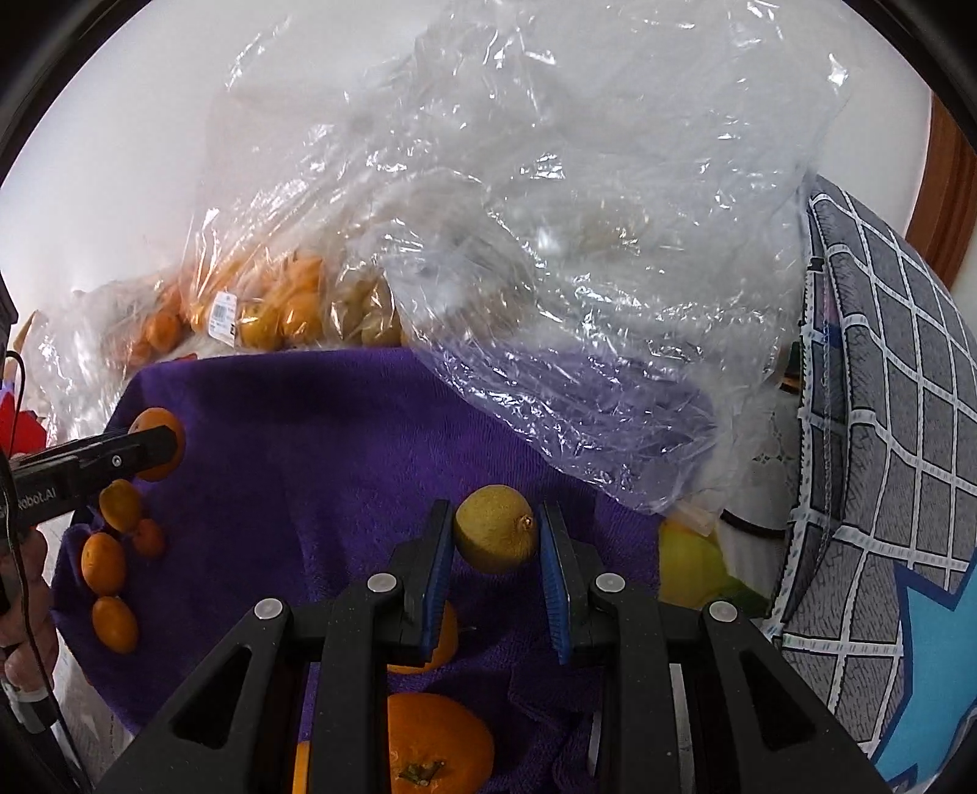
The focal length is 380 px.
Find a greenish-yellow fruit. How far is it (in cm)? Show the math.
Location: (496, 533)
Edges: (471, 494), (519, 565)
Size in the image = √((519 − 471)² + (565 − 494)²) = 86 px
Physical size ≈ 2.6 cm
Distance from the camera = focal length × physical size / size in the image = 380 × 2.6 / 86 = 11.5 cm
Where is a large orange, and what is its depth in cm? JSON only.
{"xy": [443, 737], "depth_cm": 7.2}
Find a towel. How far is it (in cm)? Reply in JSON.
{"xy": [317, 462], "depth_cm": 16.2}
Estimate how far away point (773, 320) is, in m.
0.10
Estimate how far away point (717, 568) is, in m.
0.12
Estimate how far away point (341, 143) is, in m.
0.18
